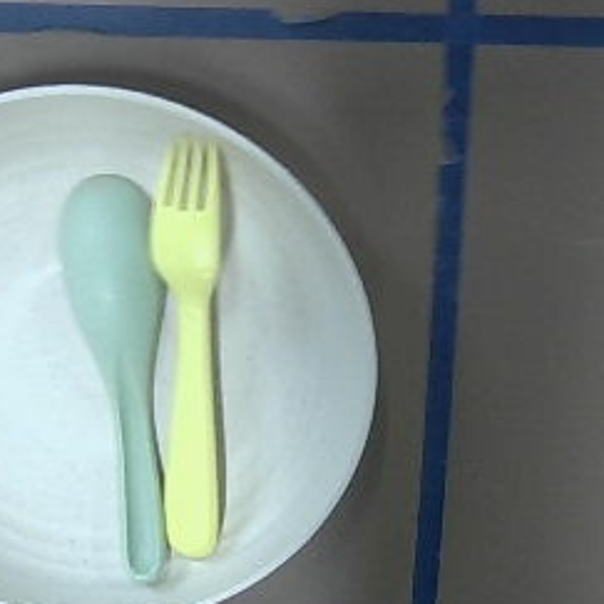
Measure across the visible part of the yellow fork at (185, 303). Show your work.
True span: about 15.2 cm
Edges: (185, 142), (185, 553)
Apparent span = 553 - 142 = 411 px
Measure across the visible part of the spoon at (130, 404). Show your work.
True span: about 15.1 cm
Edges: (97, 177), (156, 578)
Apparent span = sqrt((156 - 97)^2 + (578 - 177)^2) = 405 px
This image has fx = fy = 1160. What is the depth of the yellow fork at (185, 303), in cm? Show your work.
Distance = focal length * true span / apparent span = 1160 * 15.2 / 411 = 42.9 cm
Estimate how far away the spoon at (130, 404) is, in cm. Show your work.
Distance = focal length * true span / apparent span = 1160 * 15.1 / 405 = 43.2 cm
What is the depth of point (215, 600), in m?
0.439
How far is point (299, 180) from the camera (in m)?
0.417
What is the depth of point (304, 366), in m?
0.436
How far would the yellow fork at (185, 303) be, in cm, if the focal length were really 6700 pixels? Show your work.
Distance = focal length * true span / apparent span = 6700 * 15.2 / 411 = 247.8 cm
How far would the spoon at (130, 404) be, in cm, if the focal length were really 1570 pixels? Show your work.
Distance = focal length * true span / apparent span = 1570 * 15.1 / 405 = 58.5 cm
